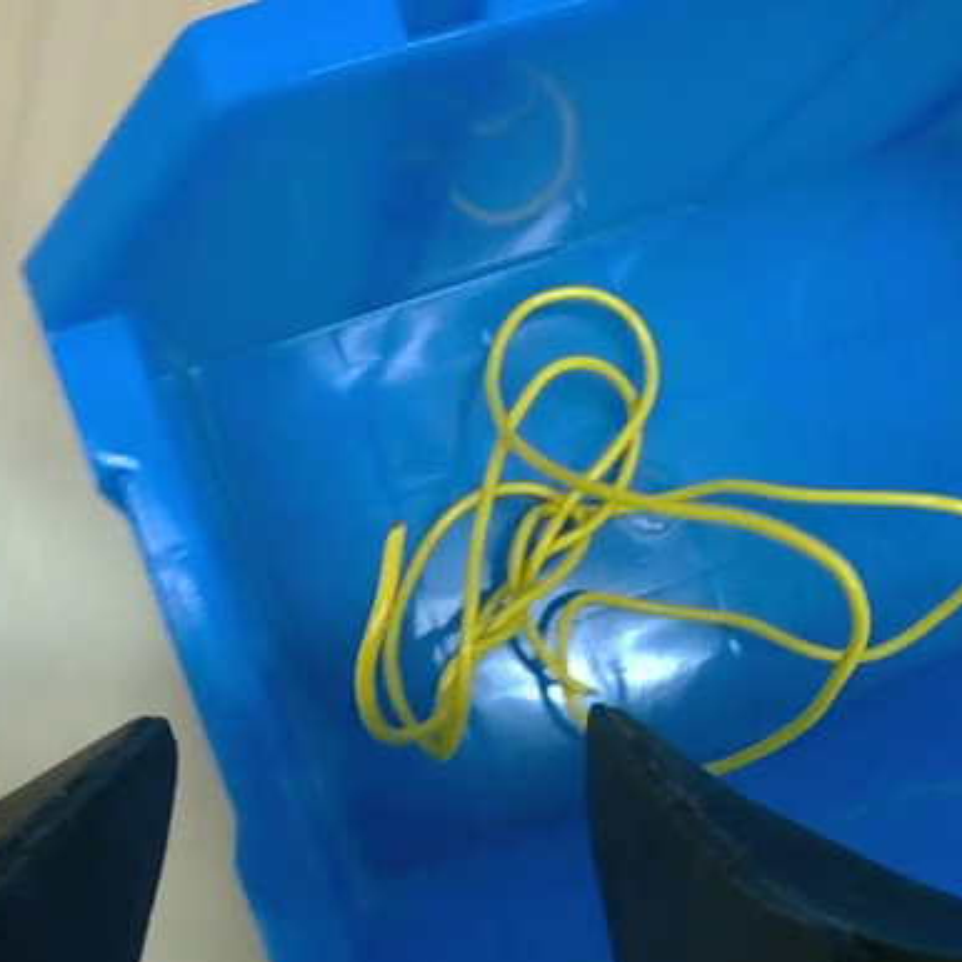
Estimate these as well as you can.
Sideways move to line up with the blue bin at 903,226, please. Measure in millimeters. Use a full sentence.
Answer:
The lateral move that lines the hand up with the blue bin at 903,226 is 128 millimeters right.
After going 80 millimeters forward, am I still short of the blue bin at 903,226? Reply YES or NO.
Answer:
YES
